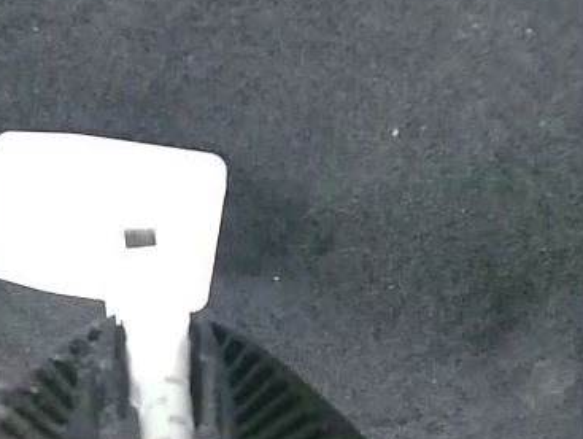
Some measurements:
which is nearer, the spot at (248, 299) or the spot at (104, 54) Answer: spot at (104, 54)
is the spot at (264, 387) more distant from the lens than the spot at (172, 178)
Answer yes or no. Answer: no
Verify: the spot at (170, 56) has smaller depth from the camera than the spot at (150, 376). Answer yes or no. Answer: no
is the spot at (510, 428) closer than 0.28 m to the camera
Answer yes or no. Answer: yes
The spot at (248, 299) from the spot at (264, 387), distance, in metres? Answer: 0.060
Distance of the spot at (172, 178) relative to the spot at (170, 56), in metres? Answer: 0.024
